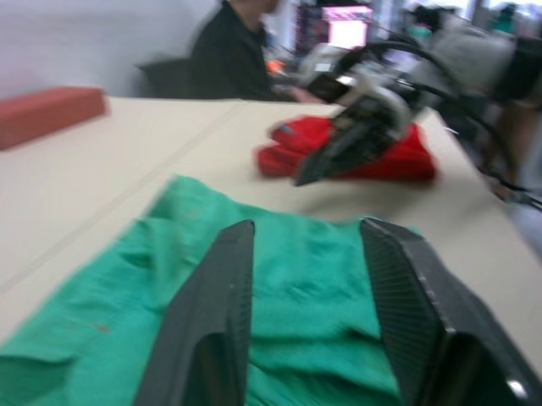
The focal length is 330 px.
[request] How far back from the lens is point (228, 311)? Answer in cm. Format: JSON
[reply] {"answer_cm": 6.1}
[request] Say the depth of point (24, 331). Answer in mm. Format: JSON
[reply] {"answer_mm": 193}
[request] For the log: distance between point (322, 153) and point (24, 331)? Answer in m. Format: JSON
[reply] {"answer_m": 0.244}
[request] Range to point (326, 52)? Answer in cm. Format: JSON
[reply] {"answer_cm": 29.7}
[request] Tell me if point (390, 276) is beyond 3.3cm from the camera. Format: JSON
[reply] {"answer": true}
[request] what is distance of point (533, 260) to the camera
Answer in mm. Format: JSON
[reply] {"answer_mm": 274}
